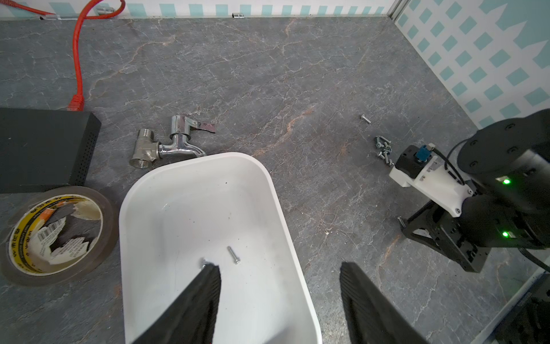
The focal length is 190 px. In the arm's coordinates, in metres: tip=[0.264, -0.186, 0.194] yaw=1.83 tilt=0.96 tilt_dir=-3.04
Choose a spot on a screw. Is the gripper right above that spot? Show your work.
Screw: at (235, 258)
Spot straight below the gripper: (248, 273)
Offset right in the picture ≈ -0.017 m
Offset up in the picture ≈ 0.016 m
Picture right, in the arm's axes = (cos(yaw), sin(yaw)) = (cos(1.83), sin(1.83)) = (-0.256, 0.967)
Picture up, in the arm's axes = (-sin(yaw), cos(yaw)) = (-0.967, -0.256)
Move = offset right × picture right + offset up × picture up = -0.017 × (-0.256, 0.967) + 0.016 × (-0.967, -0.256) = (-0.011, -0.021) m
Goal = tip + move = (0.264, -0.186) + (-0.011, -0.021) = (0.253, -0.207) m
Distance to move = √((-0.011)² + (-0.021)²) = 0.024 m
Lined up (within 0.02 m)? 0.024 ≥ 0.02, so no
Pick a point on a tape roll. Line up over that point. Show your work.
Tape roll: at (69, 271)
Spot straight below the gripper: (248, 273)
Offset right in the picture ≈ -0.187 m
Offset up in the picture ≈ 0.003 m
Picture right, in the arm's axes = (cos(yaw), sin(yaw)) = (cos(1.83), sin(1.83)) = (-0.256, 0.967)
Picture up, in the arm's axes = (-sin(yaw), cos(yaw)) = (-0.967, -0.256)
Move = offset right × picture right + offset up × picture up = -0.187 × (-0.256, 0.967) + 0.003 × (-0.967, -0.256) = (0.045, -0.182) m
Goal = tip + move = (0.264, -0.186) + (0.045, -0.182) = (0.309, -0.368) m
Distance to move = √(0.045² + (-0.182)²) = 0.187 m
Lined up already (within 0.02 m)? 0.187 ≥ 0.02, so no
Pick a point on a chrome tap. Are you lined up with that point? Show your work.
Chrome tap: at (149, 151)
Spot straight below the gripper: (248, 273)
Offset right in the picture ≈ -0.146 m
Offset up in the picture ≈ 0.141 m
Picture right, in the arm's axes = (cos(yaw), sin(yaw)) = (cos(1.83), sin(1.83)) = (-0.256, 0.967)
Picture up, in the arm's axes = (-sin(yaw), cos(yaw)) = (-0.967, -0.256)
Move = offset right × picture right + offset up × picture up = -0.146 × (-0.256, 0.967) + 0.141 × (-0.967, -0.256) = (-0.099, -0.177) m
Goal = tip + move = (0.264, -0.186) + (-0.099, -0.177) = (0.165, -0.363) m
Distance to move = √((-0.099)² + (-0.177)²) = 0.203 m
Lined up (within 0.02 m)? 0.203 ≥ 0.02, so no
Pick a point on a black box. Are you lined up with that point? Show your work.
Black box: at (69, 130)
Spot straight below the gripper: (248, 273)
Offset right in the picture ≈ -0.242 m
Offset up in the picture ≈ 0.155 m
Picture right, in the arm's axes = (cos(yaw), sin(yaw)) = (cos(1.83), sin(1.83)) = (-0.256, 0.967)
Picture up, in the arm's axes = (-sin(yaw), cos(yaw)) = (-0.967, -0.256)
Move = offset right × picture right + offset up × picture up = -0.242 × (-0.256, 0.967) + 0.155 × (-0.967, -0.256) = (-0.088, -0.274) m
Goal = tip + move = (0.264, -0.186) + (-0.088, -0.274) = (0.176, -0.460) m
Distance to move = √((-0.088)² + (-0.274)²) = 0.288 m
Lined up (within 0.02 m)? 0.288 ≥ 0.02, so no
